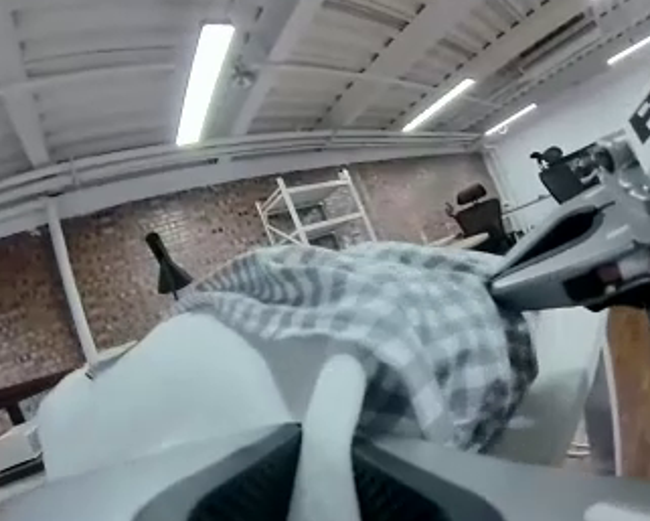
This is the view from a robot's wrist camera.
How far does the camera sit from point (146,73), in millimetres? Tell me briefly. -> The z-distance from the camera to point (146,73) is 2032 mm.
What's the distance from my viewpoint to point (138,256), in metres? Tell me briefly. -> Along the camera's viewing axis, point (138,256) is 2.652 m out.
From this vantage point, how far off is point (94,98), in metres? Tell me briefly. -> From where the picture was taken, point (94,98) is about 1.953 m away.
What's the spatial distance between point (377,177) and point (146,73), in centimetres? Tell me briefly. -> Point (377,177) and point (146,73) are 346.3 cm apart.
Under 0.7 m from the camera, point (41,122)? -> Nope.
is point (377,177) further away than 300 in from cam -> Nope.
